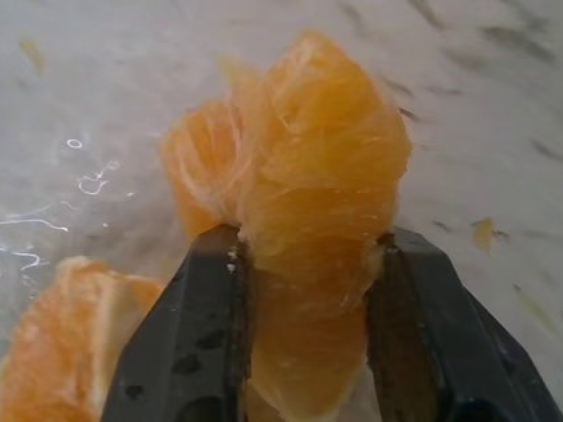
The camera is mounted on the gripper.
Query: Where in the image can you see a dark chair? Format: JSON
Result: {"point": null}
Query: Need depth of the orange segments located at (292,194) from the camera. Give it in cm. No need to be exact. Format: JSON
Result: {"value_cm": 8}
